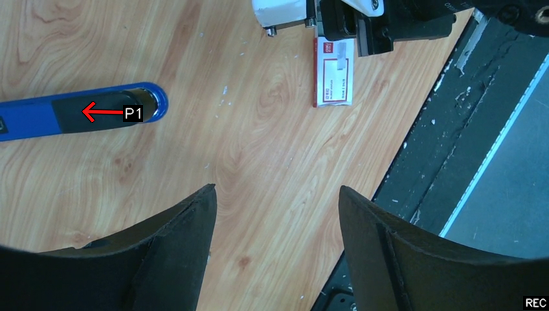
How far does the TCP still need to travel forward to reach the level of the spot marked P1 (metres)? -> Around 0.074 m.
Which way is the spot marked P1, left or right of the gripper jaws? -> Left.
